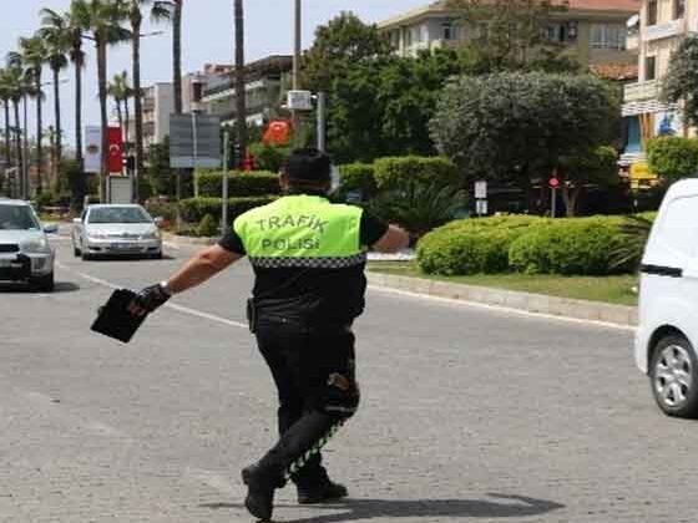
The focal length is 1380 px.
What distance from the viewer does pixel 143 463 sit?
768 centimetres

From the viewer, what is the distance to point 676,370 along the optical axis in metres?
9.57

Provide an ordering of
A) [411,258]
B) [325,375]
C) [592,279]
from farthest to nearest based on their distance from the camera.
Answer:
[411,258]
[592,279]
[325,375]

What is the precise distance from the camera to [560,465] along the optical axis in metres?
7.71

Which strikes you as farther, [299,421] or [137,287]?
[137,287]

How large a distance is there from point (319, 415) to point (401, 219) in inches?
959

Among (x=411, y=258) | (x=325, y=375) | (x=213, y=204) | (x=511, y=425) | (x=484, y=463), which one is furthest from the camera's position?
(x=213, y=204)

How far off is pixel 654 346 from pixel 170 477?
4.11 meters

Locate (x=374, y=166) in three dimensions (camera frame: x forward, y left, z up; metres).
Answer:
(46.34, -0.86, 3.21)

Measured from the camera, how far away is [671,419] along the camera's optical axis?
9515 mm

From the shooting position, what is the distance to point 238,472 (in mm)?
7426

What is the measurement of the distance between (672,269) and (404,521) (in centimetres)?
403

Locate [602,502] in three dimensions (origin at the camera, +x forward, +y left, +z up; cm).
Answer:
(669, -123, -117)

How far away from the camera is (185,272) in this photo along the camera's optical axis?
623 cm

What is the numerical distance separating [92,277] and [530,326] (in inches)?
497

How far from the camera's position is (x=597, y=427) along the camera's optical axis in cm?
912

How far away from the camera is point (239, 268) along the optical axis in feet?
102

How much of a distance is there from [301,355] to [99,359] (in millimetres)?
7348

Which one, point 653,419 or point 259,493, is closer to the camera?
point 259,493

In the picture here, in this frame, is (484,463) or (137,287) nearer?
(484,463)

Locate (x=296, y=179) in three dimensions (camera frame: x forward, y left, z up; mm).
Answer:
(6168, 237, 366)

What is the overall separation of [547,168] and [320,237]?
44.2m

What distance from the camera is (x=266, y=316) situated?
6.05m
